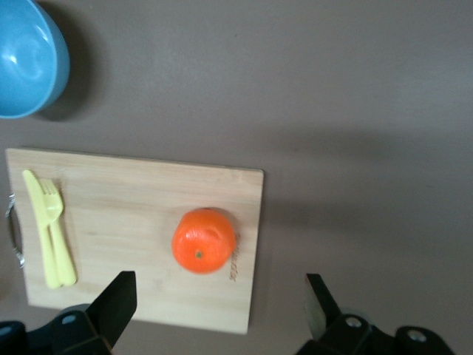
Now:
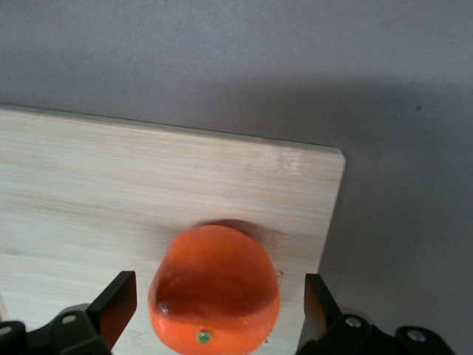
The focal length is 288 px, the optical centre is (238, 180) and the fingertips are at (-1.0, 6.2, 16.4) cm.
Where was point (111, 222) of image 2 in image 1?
[149, 212]
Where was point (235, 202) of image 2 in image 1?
[212, 197]
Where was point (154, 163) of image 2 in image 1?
[172, 180]
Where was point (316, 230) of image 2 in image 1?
[254, 210]
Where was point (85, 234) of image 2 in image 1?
[134, 220]
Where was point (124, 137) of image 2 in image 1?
[158, 167]
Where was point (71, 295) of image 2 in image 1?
[121, 259]
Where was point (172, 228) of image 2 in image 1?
[181, 213]
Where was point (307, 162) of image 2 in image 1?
[245, 176]
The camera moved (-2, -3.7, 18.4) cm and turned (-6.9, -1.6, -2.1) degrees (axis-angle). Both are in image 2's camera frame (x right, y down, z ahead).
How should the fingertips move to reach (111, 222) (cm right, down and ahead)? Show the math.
In image 1: (149, 212)
Lens distortion: small
With the camera's turn undone = (149, 212) rotated by (6.9, 1.6, 2.1) degrees = (158, 174)
Shift in y = 174 - 222 = -48 px
Pixels from centre = 174 - 180 = -6 px
Depth = (focal length × move down - pixels from centre × move ahead) / shift = (288 × (-3.7) - (-6) × 18.4) / (-48) = (-1065.6 - (-110.4)) / (-48) = -955.2 / (-48) = 19.9 cm
Right of the camera = (x - centre x) × depth / focal length = (111 - 238) × 19.9 / 288 = -8.8 cm
Down from the camera = (y - centre y) × depth / focal length = (222 - 180) × 19.9 / 288 = 2.9 cm
From the fingertips = (right, down, depth) - fingertips = (-8.8, 2.9, 19.9) - (-1.0, 6.2, 16.4) = (-7.8, -3.3, 3.5) cm
Between the fingers? no
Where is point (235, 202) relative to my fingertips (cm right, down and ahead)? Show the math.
In image 1: (212, 197)
Lens distortion: small
With the camera's turn undone = (212, 197) rotated by (6.9, 1.6, 2.1) degrees = (220, 161)
Shift in y = 161 - 202 = -41 px
Pixels from centre = 161 - 180 = -19 px
Depth = (focal length × move down - pixels from centre × move ahead) / shift = (288 × (-3.7) - (-19) × 18.4) / (-41) = (-1065.6 - (-349.6)) / (-41) = -716 / (-41) = 17.5 cm
Right of the camera = (x - centre x) × depth / focal length = (235 - 238) × 17.5 / 288 = -0.2 cm
Down from the camera = (y - centre y) × depth / focal length = (202 - 180) × 17.5 / 288 = 1.3 cm
From the fingertips = (right, down, depth) - fingertips = (-0.2, 1.3, 17.5) - (-1.0, 6.2, 16.4) = (0.8, -4.9, 1.1) cm
Between the fingers? no
